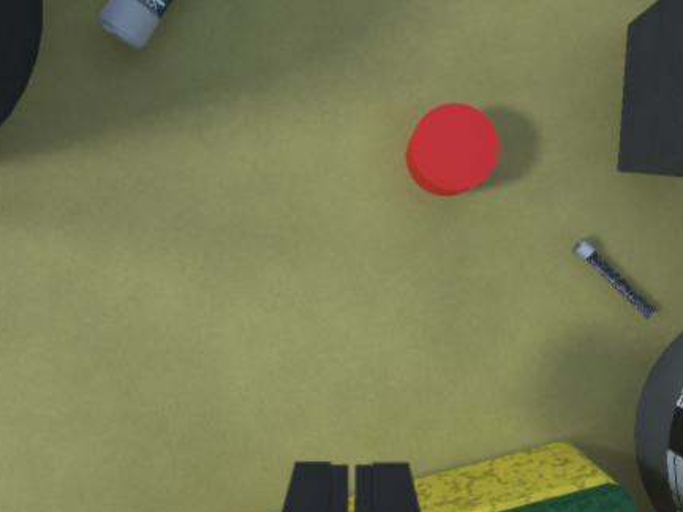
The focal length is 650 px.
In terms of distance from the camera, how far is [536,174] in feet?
0.458

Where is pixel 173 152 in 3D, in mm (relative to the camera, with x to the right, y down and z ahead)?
(-36, -22, 141)

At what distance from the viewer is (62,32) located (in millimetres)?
141

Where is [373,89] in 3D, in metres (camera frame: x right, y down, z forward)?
(0.007, -0.036, 0.140)

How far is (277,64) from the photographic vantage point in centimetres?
14.0

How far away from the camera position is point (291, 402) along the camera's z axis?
0.141 metres

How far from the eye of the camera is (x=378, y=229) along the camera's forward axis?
0.461 ft

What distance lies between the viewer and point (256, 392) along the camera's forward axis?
14.1 cm

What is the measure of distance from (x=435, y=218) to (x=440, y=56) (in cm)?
3.6

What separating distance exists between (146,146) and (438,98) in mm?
64

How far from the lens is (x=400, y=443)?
14.1 centimetres

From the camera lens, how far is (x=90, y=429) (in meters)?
0.142

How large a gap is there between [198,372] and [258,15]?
7.8 centimetres
